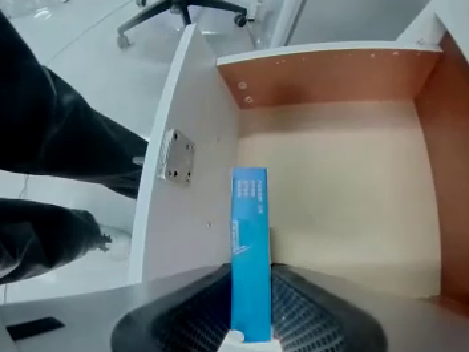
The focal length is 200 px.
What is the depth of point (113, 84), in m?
0.79
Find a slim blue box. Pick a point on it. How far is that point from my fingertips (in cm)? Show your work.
Where the fingertips would meet: pixel (245, 255), depth ≈ 10.7 cm
Slim blue box: pixel (247, 316), depth ≈ 9.1 cm
Ahead = object depth − fingertip depth = 9.1 − 10.7 = -1.6 cm
Right of the fingertips ≈ 0.1 cm
Down from the fingertips ≈ 3.0 cm
Distance = √(ahead² + right² + down²) = √((-1.6)² + 0.1² + 3.0²) = 3.4 cm
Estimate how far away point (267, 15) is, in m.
0.68
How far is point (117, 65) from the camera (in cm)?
82.2
